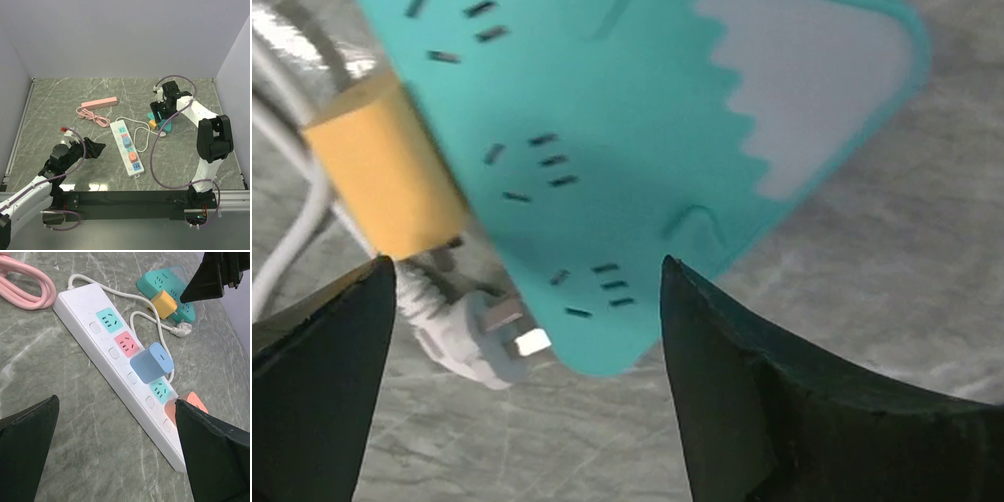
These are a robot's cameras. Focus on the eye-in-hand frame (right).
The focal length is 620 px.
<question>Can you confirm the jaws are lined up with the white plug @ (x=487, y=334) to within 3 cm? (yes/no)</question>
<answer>No</answer>
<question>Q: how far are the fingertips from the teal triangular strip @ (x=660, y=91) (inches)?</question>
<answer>2.1 in</answer>
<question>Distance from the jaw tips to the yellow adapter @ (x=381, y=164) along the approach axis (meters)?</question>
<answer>0.022 m</answer>
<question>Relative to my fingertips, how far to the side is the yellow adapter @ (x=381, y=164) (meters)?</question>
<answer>0.036 m to the left</answer>
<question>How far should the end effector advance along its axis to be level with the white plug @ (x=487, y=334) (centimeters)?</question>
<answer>1.1 cm</answer>
